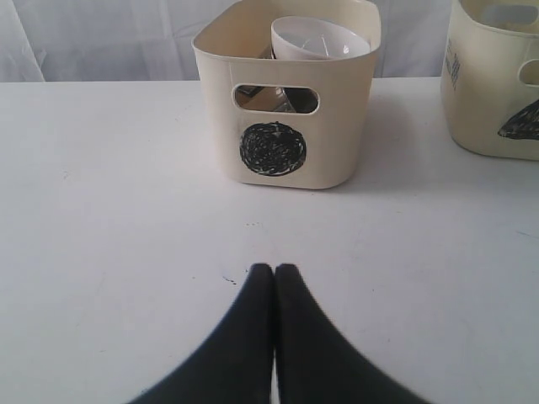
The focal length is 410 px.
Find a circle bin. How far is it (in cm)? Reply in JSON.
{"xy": [309, 151], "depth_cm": 40.2}
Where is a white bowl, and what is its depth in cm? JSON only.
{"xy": [300, 38], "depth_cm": 48.0}
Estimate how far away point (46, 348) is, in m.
0.289
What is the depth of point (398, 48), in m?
0.733
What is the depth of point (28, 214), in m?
0.418
